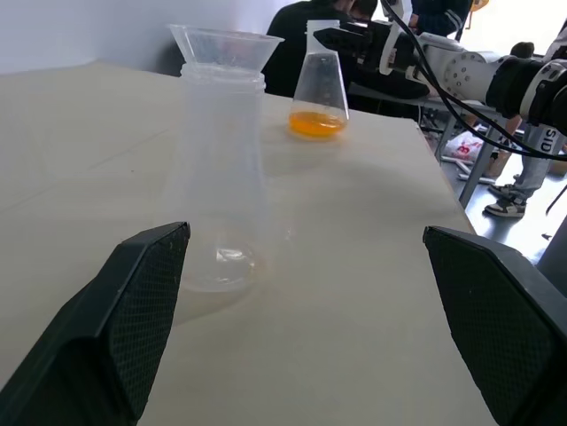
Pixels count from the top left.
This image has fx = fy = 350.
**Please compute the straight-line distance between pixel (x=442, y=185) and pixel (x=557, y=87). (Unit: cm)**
16.1 cm

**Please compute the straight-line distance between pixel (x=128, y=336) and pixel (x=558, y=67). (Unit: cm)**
42.6 cm

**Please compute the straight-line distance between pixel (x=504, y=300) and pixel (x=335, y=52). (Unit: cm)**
45.3 cm

